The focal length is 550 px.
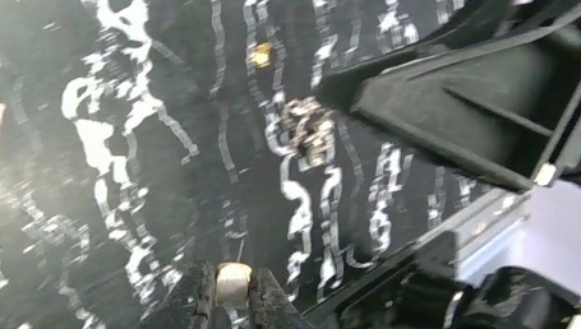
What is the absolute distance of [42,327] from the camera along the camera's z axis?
10.96 inches

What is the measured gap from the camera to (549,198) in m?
0.734

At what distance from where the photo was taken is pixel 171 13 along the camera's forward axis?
316mm

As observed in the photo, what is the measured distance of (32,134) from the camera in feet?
0.867

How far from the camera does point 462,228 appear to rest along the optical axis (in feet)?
2.064

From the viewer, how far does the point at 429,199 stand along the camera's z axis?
1.864 ft

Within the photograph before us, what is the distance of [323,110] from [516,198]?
411 millimetres

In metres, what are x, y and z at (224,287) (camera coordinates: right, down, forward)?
(-0.017, 0.031, 0.135)

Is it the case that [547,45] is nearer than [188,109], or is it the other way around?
[547,45]

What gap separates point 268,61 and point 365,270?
22.1 cm

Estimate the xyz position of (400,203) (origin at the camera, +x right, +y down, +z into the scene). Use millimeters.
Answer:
(102, 37, 527)

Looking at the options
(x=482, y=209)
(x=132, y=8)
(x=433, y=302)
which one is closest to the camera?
(x=132, y=8)

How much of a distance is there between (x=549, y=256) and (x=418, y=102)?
607 millimetres

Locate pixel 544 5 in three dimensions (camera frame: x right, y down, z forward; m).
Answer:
(0.115, -0.072, 0.268)

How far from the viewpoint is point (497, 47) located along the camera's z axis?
23.6cm

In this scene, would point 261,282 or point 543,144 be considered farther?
point 543,144

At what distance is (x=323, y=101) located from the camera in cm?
25.8

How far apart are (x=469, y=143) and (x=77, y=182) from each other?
194mm

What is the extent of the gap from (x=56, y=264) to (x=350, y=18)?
28.1cm

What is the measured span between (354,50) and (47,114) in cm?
25.2

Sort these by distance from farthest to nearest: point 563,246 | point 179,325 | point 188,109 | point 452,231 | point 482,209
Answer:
point 563,246, point 482,209, point 452,231, point 188,109, point 179,325

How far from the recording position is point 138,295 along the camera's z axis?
32.2cm

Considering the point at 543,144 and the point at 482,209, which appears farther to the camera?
the point at 482,209
